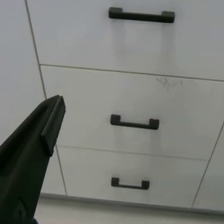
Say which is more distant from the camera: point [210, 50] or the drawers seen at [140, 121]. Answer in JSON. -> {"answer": "drawers seen at [140, 121]"}
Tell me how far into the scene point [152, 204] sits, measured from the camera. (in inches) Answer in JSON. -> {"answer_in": 28.9}
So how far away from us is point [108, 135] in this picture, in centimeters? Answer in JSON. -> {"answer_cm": 54.5}
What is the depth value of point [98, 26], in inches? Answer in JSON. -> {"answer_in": 15.9}
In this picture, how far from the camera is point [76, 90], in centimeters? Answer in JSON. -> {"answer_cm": 48.7}
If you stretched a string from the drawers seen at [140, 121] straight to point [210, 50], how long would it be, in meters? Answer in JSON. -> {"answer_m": 0.197}
